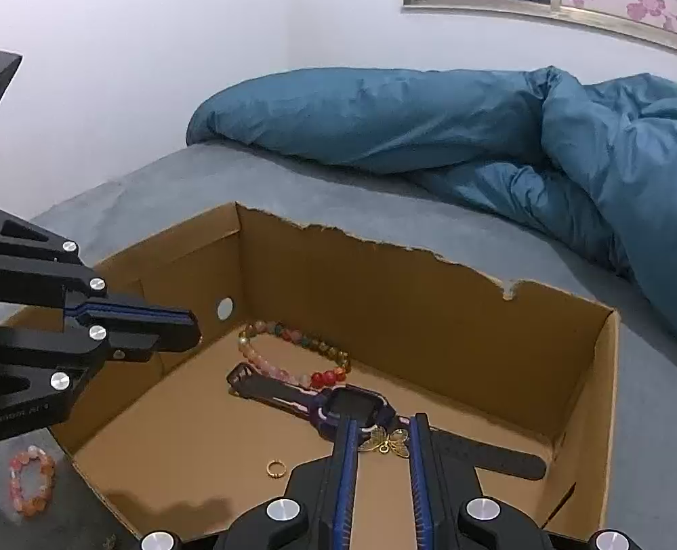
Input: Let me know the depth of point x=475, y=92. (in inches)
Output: Looks like 22.8 inches.
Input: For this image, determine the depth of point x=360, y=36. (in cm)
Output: Its depth is about 186.0 centimeters.
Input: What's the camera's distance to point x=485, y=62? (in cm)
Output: Maybe 161.1 centimeters.
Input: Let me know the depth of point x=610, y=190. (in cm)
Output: Roughly 36.3 centimeters.
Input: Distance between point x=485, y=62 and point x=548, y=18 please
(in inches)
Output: Looks like 14.4 inches.
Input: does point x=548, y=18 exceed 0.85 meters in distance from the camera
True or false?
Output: True.
